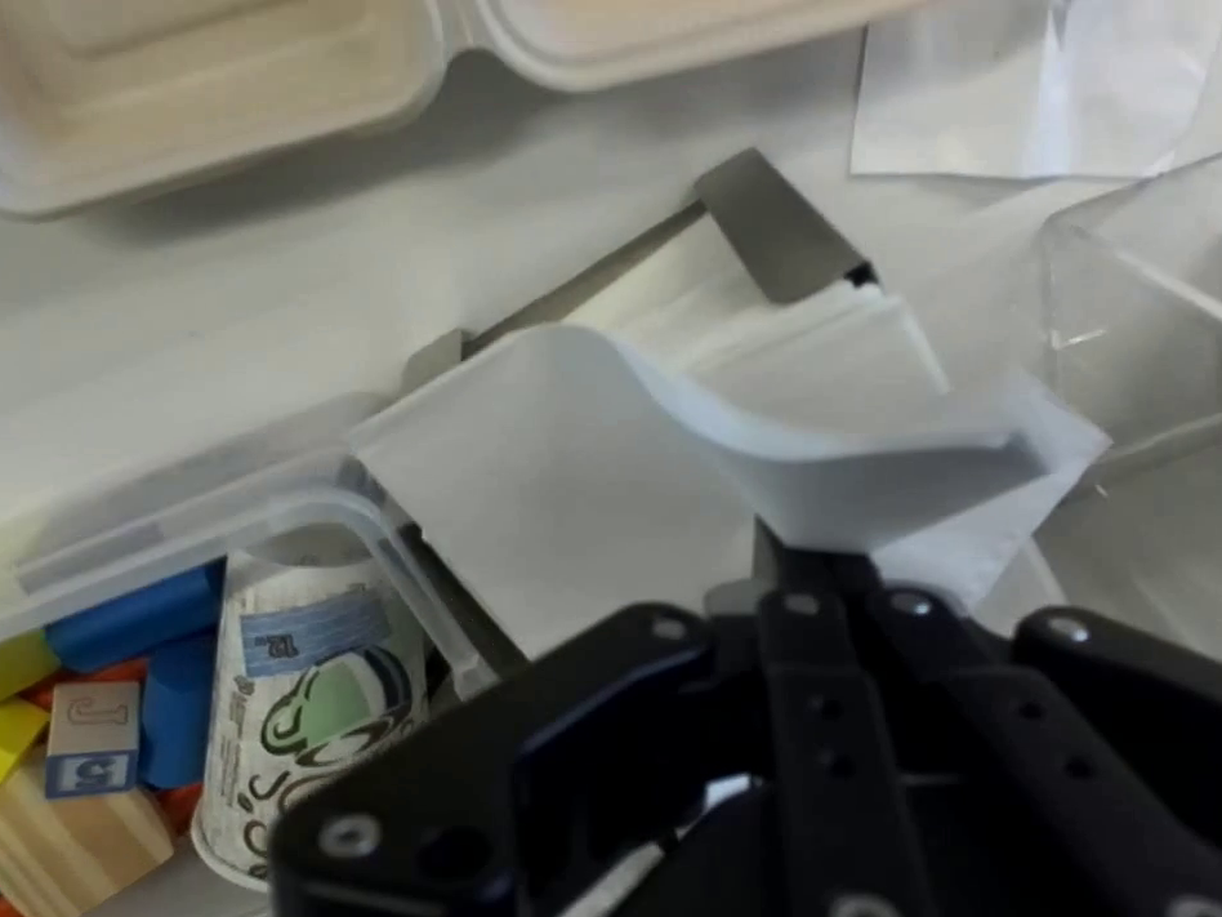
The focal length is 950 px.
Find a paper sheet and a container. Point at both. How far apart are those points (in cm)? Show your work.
Paper sheet: at (1026, 88), depth ~ 30.9 cm
Container: at (87, 101), depth ~ 27.2 cm
Gap in the image plane ~ 28.6 cm
Depth gap = 30.9 - 27.2 = 3.7 cm
Total distance = sqrt(gap in the image plane**2 + depth gap**2) = sqrt(28.6**2 + 3.7**2) = 28.8 cm
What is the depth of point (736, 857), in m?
0.09
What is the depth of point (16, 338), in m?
0.31
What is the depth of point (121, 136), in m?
0.27
